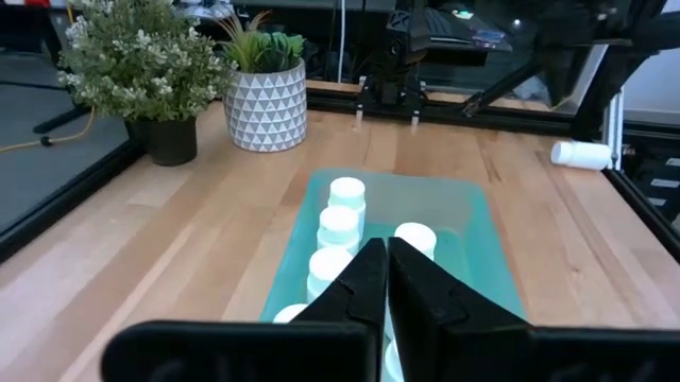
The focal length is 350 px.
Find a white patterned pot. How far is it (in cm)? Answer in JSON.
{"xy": [266, 100], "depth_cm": 50.1}
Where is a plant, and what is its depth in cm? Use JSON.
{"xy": [147, 73], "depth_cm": 39.0}
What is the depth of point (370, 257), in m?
0.089
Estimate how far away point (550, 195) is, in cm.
49.0
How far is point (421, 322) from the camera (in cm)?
6.8
